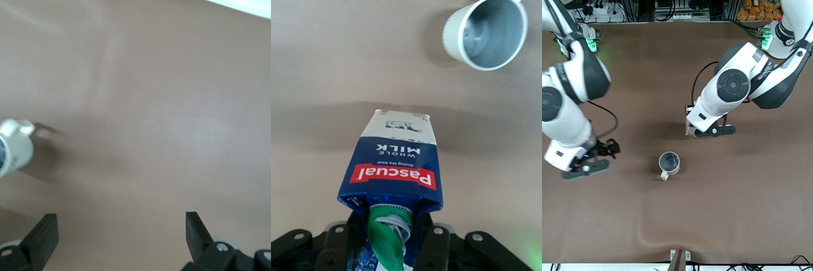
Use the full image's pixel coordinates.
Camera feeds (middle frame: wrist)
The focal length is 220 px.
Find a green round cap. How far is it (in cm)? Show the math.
Position in the image: (387, 240)
Opposite edges: (367, 233), (406, 240)
Size in pixels = sqrt((406 - 367)^2 + (240 - 233)^2) = 40 px
Real size: about 2.4 cm
Distance from the camera = focal length * real size / size in pixels = 220 * 2.4 / 40 = 13.2 cm
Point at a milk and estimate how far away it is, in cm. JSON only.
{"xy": [393, 172], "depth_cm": 13.9}
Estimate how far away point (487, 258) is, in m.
0.095
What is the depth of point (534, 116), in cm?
41.0
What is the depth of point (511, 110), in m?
0.401
